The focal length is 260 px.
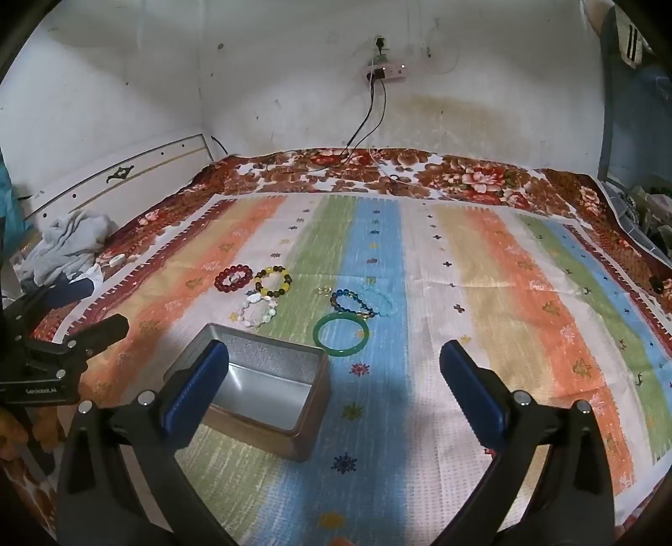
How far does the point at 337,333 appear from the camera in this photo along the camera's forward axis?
0.339m

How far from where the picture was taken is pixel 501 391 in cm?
6.8

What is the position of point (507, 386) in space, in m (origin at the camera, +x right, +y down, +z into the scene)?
(0.203, 0.136, 0.234)

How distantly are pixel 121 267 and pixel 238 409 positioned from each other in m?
0.527

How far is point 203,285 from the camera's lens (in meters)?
0.431

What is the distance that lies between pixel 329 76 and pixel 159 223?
93.4 centimetres

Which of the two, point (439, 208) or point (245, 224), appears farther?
point (439, 208)

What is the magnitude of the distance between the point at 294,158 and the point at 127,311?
97.8cm

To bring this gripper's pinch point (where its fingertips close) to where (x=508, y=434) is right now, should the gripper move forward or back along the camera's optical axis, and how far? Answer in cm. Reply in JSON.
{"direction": "back", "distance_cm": 7.8}

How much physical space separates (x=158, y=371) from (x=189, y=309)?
0.429 ft

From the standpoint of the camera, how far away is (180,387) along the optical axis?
6.8 cm

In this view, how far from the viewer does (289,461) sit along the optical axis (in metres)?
0.191

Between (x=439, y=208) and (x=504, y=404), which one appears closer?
(x=504, y=404)

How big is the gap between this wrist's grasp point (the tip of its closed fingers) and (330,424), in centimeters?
15.2

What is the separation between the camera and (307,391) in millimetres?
261

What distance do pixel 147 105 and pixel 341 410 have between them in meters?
1.385

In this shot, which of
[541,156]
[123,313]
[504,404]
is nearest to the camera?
[504,404]

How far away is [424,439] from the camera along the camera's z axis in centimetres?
20.2

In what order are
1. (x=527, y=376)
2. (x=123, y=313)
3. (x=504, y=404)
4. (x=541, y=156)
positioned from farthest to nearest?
(x=541, y=156) > (x=123, y=313) > (x=527, y=376) > (x=504, y=404)

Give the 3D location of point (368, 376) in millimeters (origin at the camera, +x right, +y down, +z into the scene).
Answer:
(37, 121, 278)

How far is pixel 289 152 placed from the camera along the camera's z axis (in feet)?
3.755

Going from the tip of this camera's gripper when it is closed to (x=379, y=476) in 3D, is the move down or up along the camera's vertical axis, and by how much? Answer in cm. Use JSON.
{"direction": "down", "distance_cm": 14.5}

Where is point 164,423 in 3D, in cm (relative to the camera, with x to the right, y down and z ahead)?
(-5.1, 4.5, 5.3)

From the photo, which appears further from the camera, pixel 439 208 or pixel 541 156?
pixel 541 156

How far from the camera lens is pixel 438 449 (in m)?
0.189

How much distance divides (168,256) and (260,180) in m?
0.547

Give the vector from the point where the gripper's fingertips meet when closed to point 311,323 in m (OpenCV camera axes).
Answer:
(-0.036, 0.035, 0.227)
